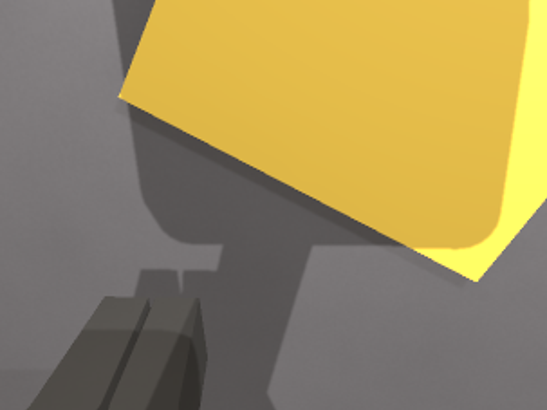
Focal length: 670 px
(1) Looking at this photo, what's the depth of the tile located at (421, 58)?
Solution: It's 0.102m away.
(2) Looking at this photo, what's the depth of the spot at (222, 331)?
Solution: It's 0.139m away.
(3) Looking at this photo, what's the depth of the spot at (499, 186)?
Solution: It's 0.110m away.
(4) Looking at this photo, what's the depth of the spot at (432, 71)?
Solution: It's 0.103m away.
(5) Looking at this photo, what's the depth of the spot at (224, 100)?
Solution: It's 0.111m away.
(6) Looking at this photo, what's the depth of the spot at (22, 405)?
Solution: It's 0.158m away.
